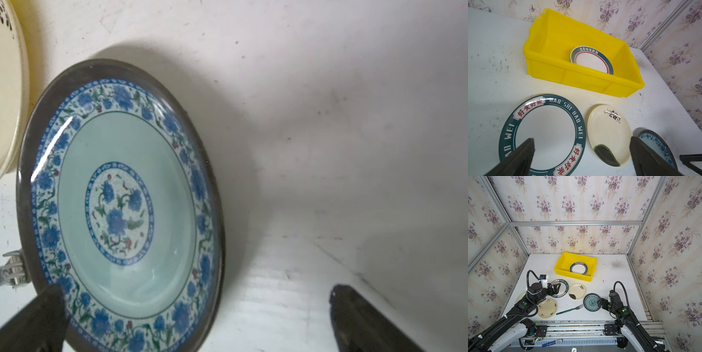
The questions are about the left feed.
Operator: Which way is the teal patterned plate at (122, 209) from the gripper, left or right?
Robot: left
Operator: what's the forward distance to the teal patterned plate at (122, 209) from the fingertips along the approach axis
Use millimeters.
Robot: 64mm
